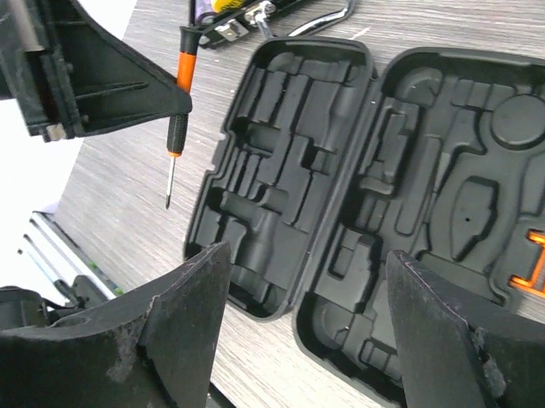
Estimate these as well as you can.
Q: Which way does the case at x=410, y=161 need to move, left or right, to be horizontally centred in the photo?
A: left
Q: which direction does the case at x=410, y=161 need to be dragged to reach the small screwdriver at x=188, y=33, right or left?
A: left
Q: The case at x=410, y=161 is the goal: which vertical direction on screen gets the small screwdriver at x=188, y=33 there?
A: down
